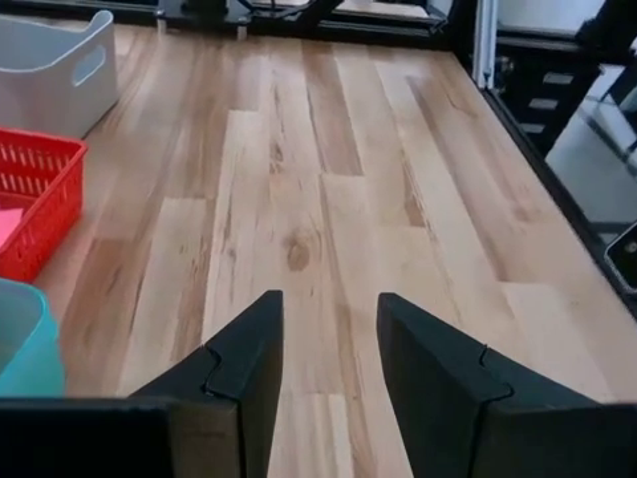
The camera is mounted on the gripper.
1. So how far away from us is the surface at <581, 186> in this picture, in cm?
216.4 cm
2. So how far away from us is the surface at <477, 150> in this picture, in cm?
47.7 cm
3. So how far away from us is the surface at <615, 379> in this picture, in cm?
29.7 cm
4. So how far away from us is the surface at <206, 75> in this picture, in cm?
51.1 cm
